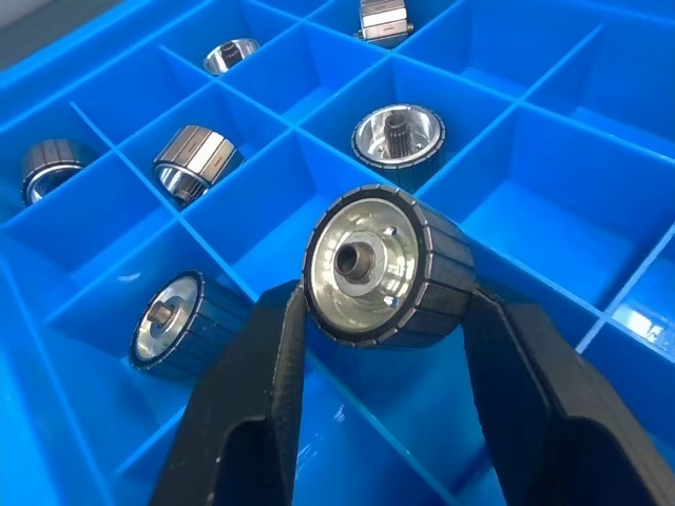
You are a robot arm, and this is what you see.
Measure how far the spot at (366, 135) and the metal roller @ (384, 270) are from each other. 8.1 centimeters
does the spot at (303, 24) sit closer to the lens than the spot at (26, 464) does Nope
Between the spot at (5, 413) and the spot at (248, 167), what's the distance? 9.5 centimeters
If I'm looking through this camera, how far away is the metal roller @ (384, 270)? 9.2 centimeters
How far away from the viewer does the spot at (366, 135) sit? 15.6 centimeters
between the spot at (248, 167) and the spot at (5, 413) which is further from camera The spot at (248, 167)
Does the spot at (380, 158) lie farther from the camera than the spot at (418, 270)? Yep
